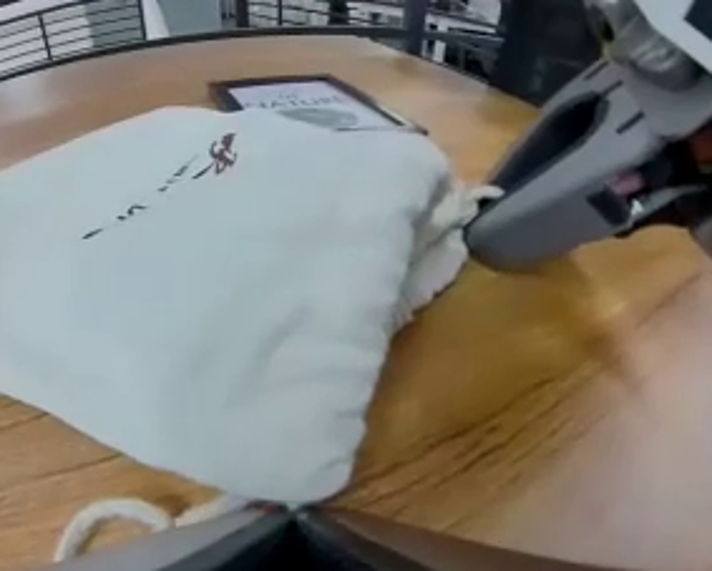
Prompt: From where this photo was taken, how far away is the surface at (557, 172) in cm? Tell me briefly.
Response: The depth is 14.6 cm.

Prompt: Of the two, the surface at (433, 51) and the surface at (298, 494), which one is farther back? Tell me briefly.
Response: That would be the surface at (433, 51).

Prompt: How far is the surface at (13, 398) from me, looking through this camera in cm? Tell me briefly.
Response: That's 10.6 cm.

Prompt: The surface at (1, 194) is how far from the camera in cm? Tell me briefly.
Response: About 16.6 cm.

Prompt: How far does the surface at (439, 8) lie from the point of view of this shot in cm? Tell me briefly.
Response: Roughly 269.3 cm.

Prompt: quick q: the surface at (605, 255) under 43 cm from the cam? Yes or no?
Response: Yes

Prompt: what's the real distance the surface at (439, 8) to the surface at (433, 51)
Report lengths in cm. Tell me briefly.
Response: 36.5 cm

